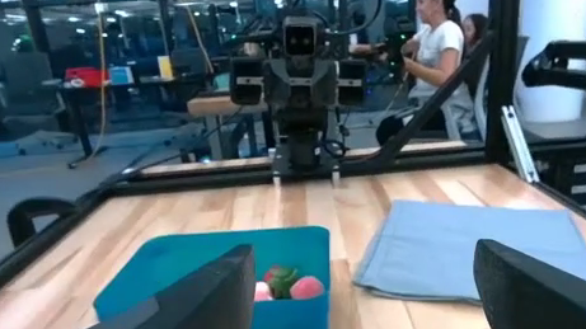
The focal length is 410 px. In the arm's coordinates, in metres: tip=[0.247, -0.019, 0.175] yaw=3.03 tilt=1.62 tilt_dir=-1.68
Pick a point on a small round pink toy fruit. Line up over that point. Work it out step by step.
Small round pink toy fruit: pixel (310, 281)
Going straight down, the gripper lands: below the image
Gap right in the image: about -0.034 m
Gap up in the image: about 0.246 m
Image right, in the arm's axes = (cos(yaw), sin(yaw)) = (cos(3.03), sin(3.03)) = (-0.994, 0.111)
Image up, in the arm's axes = (-sin(yaw), cos(yaw)) = (-0.111, -0.994)
Move = gap right * image right + gap up * image up = -0.034 * (-0.994, 0.111) + 0.246 * (-0.111, -0.994) = (0.006, -0.248) m
Target = tip + move = (0.247, -0.019) + (0.006, -0.248) = (0.253, -0.267) m
Length of the move = sqrt(0.006^2 + (-0.248)^2) = 0.248 m
Lined up to begin with (within 0.02 m)? 0.248 >= 0.02, so no
